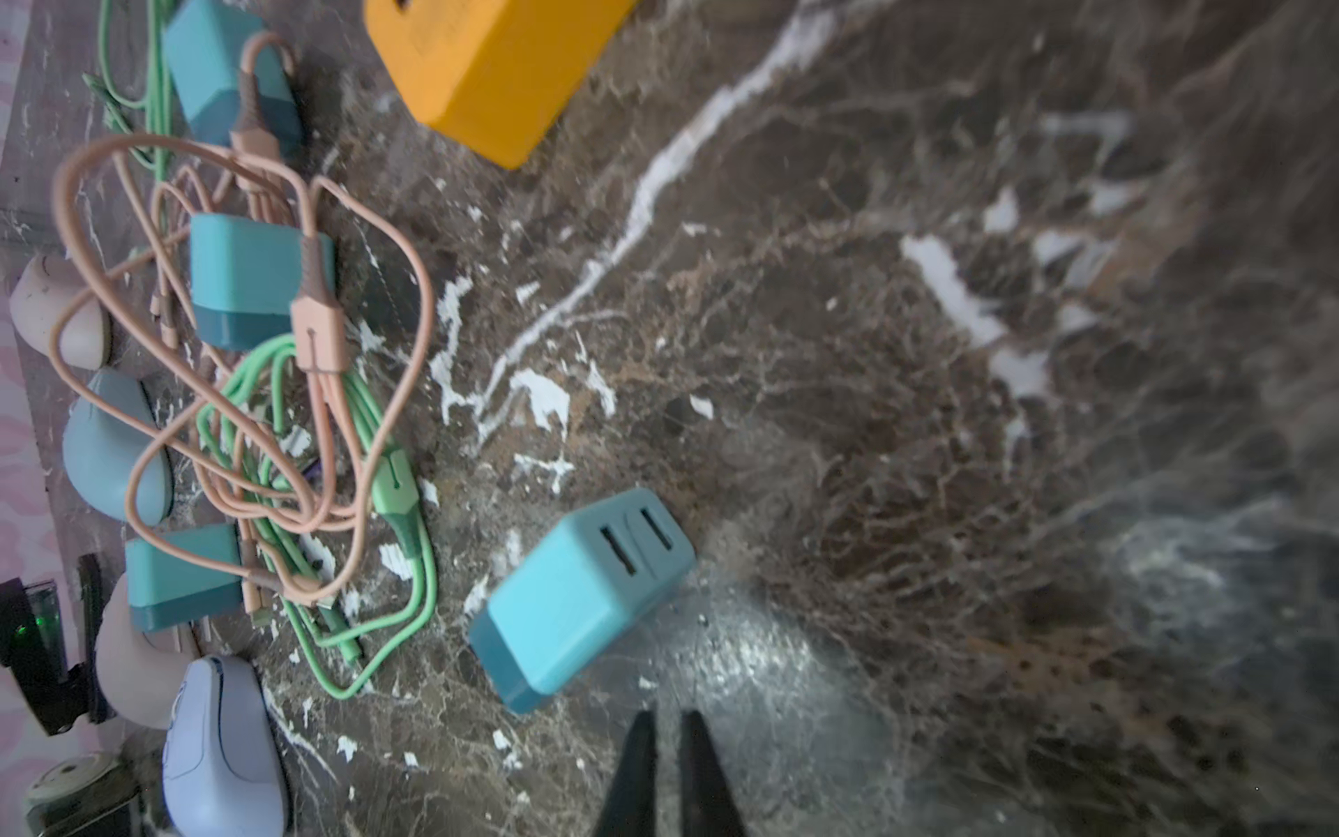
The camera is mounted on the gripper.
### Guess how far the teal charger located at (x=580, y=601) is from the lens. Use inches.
4.0

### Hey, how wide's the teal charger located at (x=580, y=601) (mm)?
26

